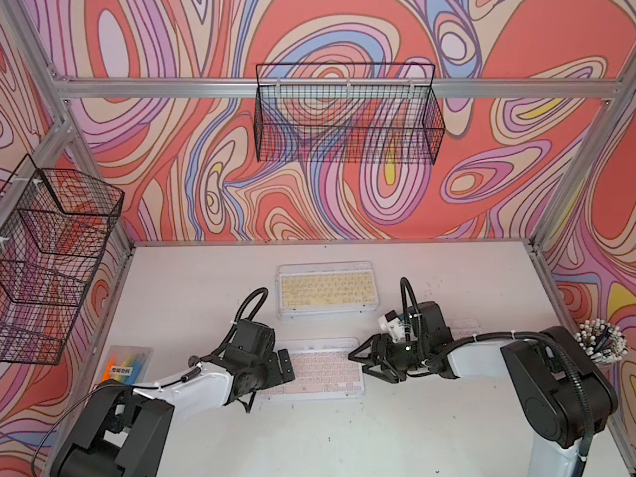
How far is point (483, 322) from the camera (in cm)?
105.6
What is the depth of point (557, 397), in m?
0.523
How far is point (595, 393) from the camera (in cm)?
52.8
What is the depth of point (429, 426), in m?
0.894
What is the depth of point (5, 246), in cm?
73.1
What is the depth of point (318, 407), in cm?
92.6
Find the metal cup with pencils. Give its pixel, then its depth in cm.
(603, 340), 84.4 cm
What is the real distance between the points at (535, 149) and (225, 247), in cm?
84.8
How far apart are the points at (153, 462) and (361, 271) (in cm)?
76.2
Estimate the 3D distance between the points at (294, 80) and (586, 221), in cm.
77.0
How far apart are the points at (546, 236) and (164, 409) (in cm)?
114.4
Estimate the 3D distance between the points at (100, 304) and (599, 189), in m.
1.277
